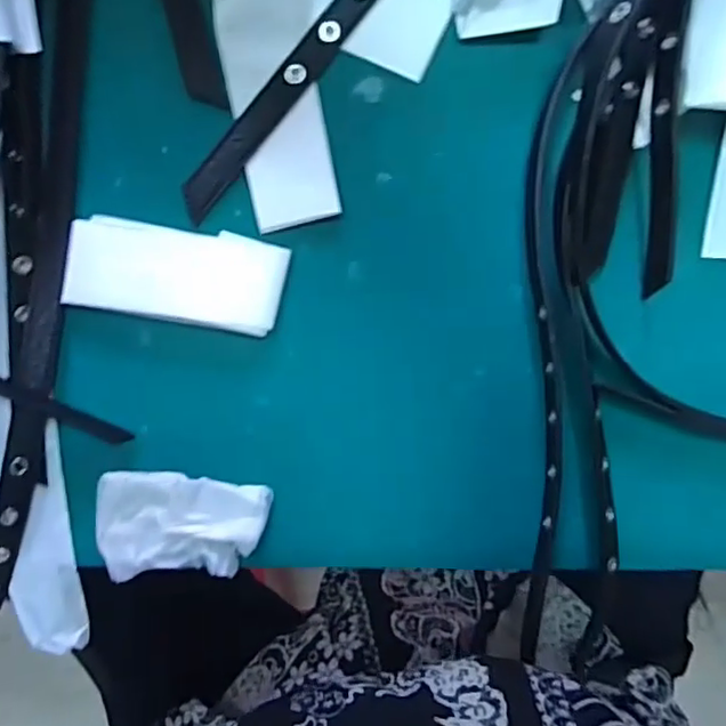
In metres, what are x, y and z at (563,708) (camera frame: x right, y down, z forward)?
(0.075, 0.133, 0.268)

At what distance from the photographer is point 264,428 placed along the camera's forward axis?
1.281 feet

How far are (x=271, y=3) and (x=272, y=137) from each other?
2.65 inches

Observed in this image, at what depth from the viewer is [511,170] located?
15.71 inches

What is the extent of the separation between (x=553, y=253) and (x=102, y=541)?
1.003 ft

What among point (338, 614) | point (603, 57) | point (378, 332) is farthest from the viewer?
point (338, 614)

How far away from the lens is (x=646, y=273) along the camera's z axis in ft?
1.350

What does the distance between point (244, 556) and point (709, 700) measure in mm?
1173

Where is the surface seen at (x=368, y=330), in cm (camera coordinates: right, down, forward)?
(0.1, -1.8, 40.0)

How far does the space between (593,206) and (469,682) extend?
25.2 cm

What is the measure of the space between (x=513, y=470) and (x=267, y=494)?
144 millimetres

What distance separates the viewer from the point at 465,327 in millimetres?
407

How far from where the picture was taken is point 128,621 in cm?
55.4

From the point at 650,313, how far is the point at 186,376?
26.9cm

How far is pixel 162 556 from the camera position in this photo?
38.2cm

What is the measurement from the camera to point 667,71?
15.02 inches

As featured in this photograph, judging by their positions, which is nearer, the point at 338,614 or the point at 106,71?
the point at 106,71

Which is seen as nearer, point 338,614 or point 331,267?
point 331,267

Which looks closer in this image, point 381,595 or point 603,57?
point 603,57

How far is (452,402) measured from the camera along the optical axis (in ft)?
1.342

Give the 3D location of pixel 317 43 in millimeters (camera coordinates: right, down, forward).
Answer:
(-27, -175, 383)

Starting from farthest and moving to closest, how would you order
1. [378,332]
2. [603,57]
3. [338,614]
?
1. [338,614]
2. [378,332]
3. [603,57]

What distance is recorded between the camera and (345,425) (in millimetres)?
399
